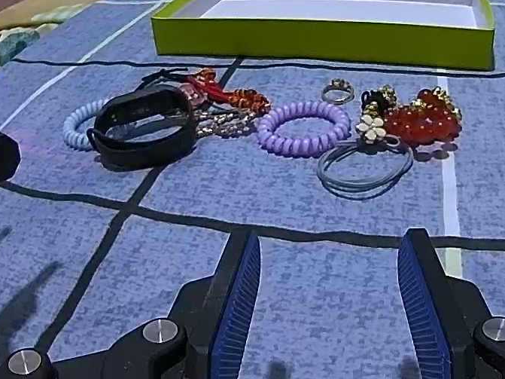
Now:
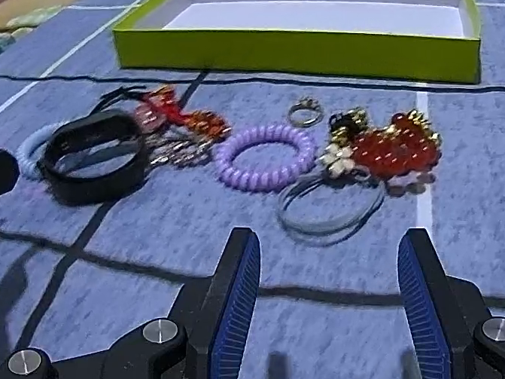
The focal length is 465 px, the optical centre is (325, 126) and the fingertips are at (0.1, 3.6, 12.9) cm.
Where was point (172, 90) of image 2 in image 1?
[212, 72]
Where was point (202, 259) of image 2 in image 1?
[251, 213]
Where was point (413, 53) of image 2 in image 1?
[433, 42]
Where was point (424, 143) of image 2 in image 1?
[448, 115]
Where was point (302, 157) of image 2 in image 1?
[339, 127]
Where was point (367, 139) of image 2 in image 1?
[396, 113]
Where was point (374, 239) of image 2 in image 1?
[406, 195]
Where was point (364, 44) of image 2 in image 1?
[389, 33]
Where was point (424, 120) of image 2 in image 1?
[446, 97]
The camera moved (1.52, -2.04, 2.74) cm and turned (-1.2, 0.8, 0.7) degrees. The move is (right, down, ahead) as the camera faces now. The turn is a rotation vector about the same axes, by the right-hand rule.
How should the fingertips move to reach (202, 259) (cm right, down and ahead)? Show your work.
Same point in image 1: (251, 213)
Lens distortion: too large to triangulate
Depth by eye ≈ 18.9 cm
Right of the camera ≈ -5.3 cm
Down from the camera ≈ 5.7 cm
From the fingertips = (right, down, depth) - fingertips = (-5.3, 5.7, 18.9) - (0.1, 3.6, 12.9) = (-5.4, 2.1, 6.0) cm
Is that point where the fingertips would close? no
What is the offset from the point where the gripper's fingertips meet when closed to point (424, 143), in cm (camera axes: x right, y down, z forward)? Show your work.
Same point in image 1: (448, 115)
Lens distortion: small
Without the rotation = (448, 115) rotated by (1.2, -0.8, -0.7) degrees = (441, 104)
Shift in y = 104 - 143 = -39 px
Pixels from centre = 104 - 126 = -22 px
Depth = (focal length · move down - pixels from centre · move ahead) / shift = (465 · (-2.04) - (-22) · 2.74) / (-39) = (-948.6 - (-60.28)) / (-39) = -888.32 / (-39) = 22.8 cm
Right of the camera = (x - centre x) · depth / focal length = (424 - 325) · 22.8 / 465 = 4.9 cm
Down from the camera = (y - centre y) · depth / focal length = (143 - 126) · 22.8 / 465 = 0.8 cm
From the fingertips = (right, down, depth) - fingertips = (4.9, 0.8, 22.8) - (0.1, 3.6, 12.9) = (4.8, -2.8, 9.9) cm
Is that point where the fingertips would close? no
